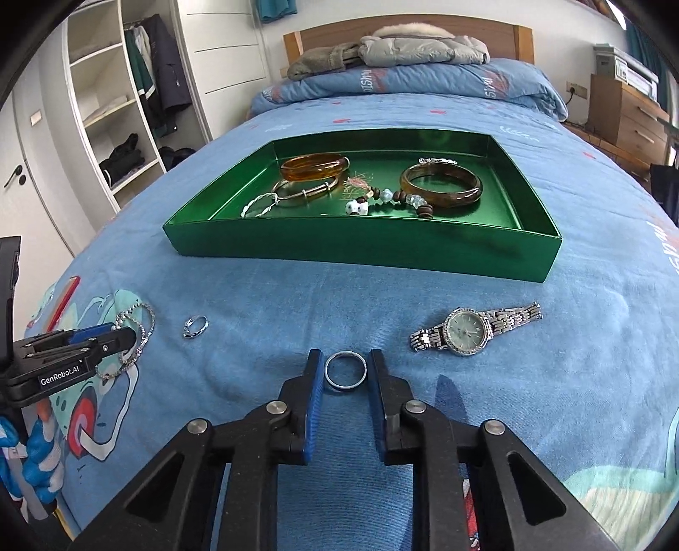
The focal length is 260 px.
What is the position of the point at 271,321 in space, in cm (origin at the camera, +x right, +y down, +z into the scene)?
(-4.2, 1.8, 14.4)

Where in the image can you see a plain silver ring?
(345, 370)

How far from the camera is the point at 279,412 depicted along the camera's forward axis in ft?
0.241

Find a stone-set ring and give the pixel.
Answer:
(195, 326)

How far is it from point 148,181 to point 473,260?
1.601 m

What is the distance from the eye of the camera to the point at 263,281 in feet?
0.547

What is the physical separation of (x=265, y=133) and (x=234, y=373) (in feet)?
1.995

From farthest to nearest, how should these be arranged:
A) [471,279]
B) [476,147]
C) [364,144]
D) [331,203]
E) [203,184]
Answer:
[203,184]
[364,144]
[476,147]
[331,203]
[471,279]

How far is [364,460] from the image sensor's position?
0.289 ft

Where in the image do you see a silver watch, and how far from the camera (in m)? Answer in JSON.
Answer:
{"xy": [467, 331], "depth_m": 0.114}

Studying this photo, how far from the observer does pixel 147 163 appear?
93.1 centimetres

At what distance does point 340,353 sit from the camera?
122 mm

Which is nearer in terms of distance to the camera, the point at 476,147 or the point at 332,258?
the point at 332,258

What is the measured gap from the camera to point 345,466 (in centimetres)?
8.7

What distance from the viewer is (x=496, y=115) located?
50.8cm

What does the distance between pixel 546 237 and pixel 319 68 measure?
1.310 m

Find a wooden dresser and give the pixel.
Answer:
[628,119]

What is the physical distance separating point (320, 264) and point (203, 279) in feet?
0.317

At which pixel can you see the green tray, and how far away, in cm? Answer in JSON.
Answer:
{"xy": [361, 250], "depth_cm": 15.3}

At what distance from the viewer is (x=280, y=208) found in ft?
0.751

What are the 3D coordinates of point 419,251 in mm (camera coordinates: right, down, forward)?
(41, -21, 142)

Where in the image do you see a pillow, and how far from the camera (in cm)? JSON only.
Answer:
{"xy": [403, 81], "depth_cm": 84.0}

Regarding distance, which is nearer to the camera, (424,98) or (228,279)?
(228,279)
